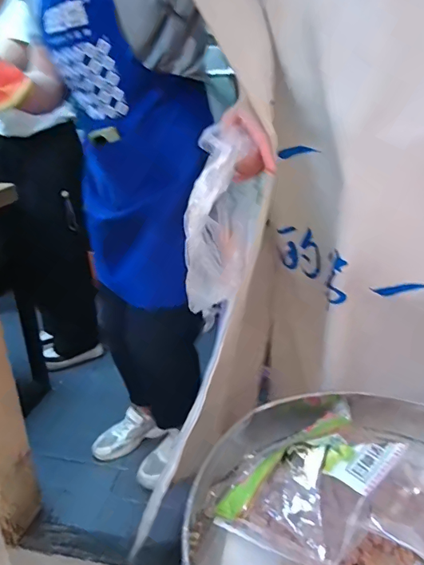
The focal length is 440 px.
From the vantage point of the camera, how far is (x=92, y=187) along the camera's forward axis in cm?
95.2

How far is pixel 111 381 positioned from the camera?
4.833ft

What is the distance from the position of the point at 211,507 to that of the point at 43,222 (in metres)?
1.275

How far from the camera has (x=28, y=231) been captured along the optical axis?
159.3cm

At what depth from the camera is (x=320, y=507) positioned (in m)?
0.507

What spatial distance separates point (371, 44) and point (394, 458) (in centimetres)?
60.5

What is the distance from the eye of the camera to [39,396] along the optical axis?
5.119ft

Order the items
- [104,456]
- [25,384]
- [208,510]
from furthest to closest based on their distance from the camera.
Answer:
1. [25,384]
2. [104,456]
3. [208,510]

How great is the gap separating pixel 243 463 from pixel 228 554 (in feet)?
0.431

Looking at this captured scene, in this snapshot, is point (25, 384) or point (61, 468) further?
point (25, 384)

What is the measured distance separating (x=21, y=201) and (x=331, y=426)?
1.341 meters

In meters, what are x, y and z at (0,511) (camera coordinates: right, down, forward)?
(-0.469, 0.508, 0.988)

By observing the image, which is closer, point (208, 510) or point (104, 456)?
point (208, 510)

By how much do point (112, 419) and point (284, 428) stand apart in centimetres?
84.5

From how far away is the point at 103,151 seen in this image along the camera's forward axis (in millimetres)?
879

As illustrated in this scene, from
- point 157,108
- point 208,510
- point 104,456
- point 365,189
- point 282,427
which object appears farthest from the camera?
point 104,456

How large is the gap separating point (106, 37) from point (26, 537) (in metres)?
1.112

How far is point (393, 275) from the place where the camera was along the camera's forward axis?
79.8 centimetres

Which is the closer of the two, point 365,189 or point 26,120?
point 365,189

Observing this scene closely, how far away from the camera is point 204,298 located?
0.648m

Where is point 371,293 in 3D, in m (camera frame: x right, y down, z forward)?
(0.294, 0.020, 0.818)

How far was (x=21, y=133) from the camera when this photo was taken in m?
1.448

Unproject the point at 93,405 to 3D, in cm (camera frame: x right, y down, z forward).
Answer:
(-38.5, 39.9, 144.0)
